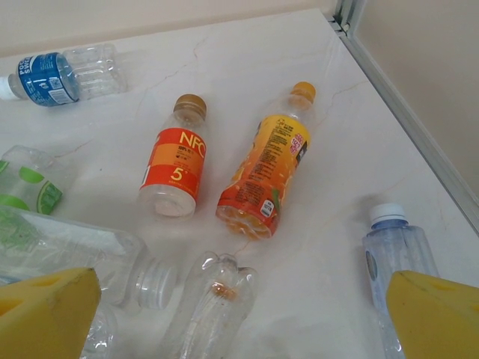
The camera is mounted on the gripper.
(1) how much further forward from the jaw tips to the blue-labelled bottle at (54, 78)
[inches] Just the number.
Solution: 12.5
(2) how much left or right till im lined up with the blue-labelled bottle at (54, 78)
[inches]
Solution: left 9.4
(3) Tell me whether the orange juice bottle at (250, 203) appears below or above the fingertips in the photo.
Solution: above
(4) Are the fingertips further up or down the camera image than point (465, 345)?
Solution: up
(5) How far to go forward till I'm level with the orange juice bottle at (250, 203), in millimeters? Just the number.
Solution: 161
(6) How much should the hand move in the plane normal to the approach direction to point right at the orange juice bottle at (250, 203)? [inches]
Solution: right 0.3 / down 2.7
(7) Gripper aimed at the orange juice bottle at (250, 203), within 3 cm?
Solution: no
